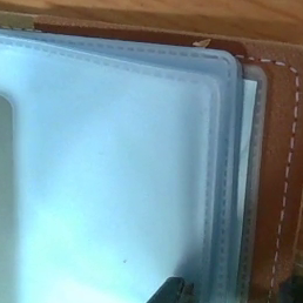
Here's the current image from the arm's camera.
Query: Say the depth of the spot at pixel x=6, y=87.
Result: It's about 3.9 inches away.
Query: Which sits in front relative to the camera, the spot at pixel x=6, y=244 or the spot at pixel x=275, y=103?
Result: Closer: the spot at pixel x=275, y=103
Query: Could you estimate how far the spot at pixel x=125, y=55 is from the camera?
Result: The depth is 3.5 inches.
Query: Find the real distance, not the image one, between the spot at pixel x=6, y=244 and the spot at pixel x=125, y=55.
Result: Around 2.0 inches, point to point.
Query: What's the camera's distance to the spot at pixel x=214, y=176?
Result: Estimated at 3.4 inches.
